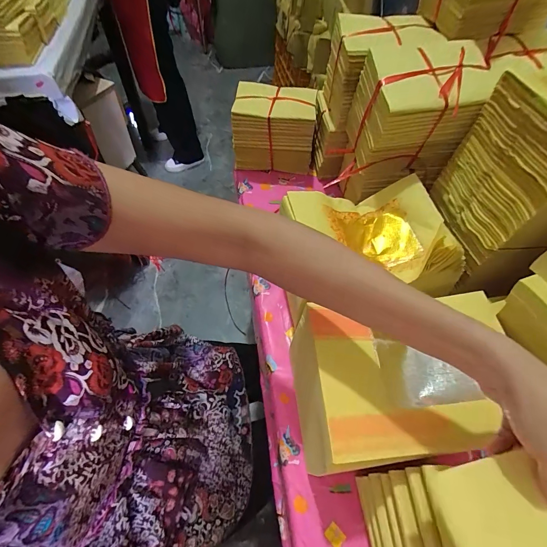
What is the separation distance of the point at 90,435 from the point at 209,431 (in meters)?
0.33

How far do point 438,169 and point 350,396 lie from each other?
402 millimetres

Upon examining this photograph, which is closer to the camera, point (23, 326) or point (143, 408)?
point (23, 326)

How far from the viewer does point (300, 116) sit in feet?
1.94

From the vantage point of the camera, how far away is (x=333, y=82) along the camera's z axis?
0.56 metres

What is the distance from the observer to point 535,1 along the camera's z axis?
0.43m

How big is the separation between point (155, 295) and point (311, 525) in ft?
3.81

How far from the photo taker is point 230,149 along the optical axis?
7.503 ft

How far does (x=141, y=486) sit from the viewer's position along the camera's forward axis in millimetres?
388

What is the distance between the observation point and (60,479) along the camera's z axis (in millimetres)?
224

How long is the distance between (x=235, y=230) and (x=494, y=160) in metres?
0.35

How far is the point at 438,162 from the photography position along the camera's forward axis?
49.2 centimetres

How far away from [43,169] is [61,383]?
0.15m

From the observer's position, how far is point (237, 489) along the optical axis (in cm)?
51.1

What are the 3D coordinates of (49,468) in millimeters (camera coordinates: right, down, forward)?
(-159, 138, 220)

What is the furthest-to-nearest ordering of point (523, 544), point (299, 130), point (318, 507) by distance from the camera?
point (299, 130) → point (318, 507) → point (523, 544)

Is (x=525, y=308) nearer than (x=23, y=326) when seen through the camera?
No

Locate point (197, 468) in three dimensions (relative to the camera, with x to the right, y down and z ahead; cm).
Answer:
(-11.7, 29.9, 47.5)

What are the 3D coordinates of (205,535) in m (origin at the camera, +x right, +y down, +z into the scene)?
(-0.102, 0.394, 0.467)

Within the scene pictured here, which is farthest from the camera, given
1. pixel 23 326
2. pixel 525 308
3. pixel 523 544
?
pixel 525 308

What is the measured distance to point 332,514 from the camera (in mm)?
370

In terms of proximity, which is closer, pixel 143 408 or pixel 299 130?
pixel 143 408

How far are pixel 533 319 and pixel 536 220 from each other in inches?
4.33
